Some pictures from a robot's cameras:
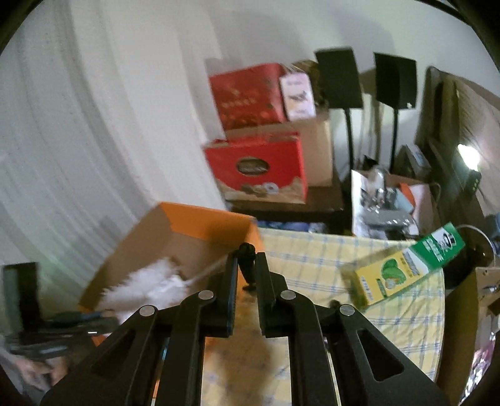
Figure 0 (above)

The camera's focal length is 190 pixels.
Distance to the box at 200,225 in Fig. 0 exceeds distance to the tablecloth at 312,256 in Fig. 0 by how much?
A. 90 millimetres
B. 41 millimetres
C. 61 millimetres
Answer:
C. 61 millimetres
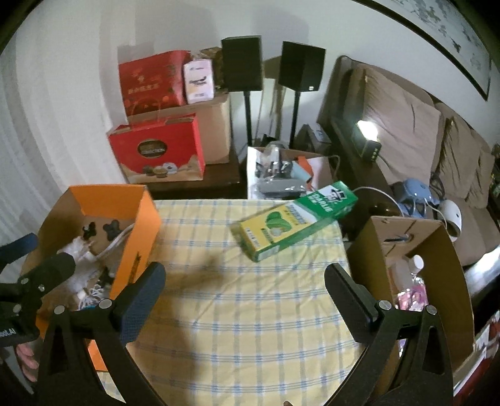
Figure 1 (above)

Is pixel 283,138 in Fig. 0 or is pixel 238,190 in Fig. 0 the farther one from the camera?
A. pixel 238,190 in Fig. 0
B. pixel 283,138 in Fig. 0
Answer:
A. pixel 238,190 in Fig. 0
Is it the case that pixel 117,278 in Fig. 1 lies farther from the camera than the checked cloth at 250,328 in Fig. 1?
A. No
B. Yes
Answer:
A. No
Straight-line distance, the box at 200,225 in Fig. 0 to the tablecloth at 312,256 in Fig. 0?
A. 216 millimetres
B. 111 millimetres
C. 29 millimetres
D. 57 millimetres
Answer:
A. 216 millimetres
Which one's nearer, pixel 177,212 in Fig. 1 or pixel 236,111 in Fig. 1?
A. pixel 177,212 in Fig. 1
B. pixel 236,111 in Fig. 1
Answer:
A. pixel 177,212 in Fig. 1
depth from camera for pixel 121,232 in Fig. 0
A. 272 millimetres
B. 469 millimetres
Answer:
B. 469 millimetres
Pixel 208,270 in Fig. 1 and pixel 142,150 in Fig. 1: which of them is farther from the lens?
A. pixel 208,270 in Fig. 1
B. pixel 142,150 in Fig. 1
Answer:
B. pixel 142,150 in Fig. 1
